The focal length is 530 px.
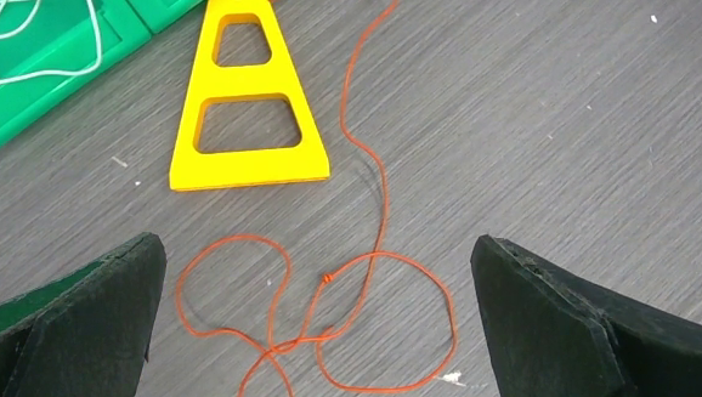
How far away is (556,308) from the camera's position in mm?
98

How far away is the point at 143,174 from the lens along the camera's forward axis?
0.32 meters

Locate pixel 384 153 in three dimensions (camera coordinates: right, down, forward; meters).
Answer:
(0.021, -0.029, 0.337)

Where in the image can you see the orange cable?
(356, 289)

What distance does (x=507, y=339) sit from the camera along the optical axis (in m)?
0.12

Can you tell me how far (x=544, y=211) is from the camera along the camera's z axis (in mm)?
343

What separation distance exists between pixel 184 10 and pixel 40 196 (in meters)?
0.14

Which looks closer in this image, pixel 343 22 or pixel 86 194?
pixel 86 194

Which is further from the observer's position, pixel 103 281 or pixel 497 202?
pixel 497 202

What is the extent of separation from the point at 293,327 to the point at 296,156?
105 mm

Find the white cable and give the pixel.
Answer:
(4, 22)

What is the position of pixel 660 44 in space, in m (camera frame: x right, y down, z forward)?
(0.212, -0.106, 0.360)

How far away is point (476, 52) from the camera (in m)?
0.35

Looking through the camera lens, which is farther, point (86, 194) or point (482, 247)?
point (86, 194)

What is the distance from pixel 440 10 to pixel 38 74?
248 millimetres

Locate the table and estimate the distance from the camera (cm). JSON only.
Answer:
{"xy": [611, 34], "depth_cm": 35.8}

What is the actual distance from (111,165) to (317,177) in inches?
5.10

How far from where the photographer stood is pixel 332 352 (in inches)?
12.77

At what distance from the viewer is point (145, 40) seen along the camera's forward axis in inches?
11.99

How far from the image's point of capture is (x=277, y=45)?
320 mm
